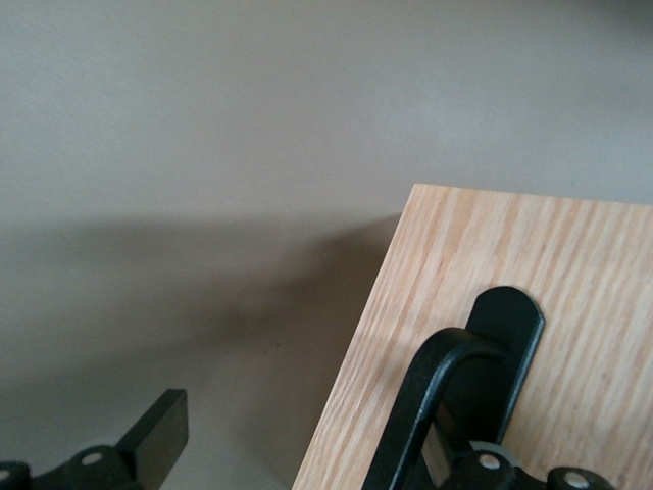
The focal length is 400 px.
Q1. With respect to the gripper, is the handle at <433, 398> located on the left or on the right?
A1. My answer: right.

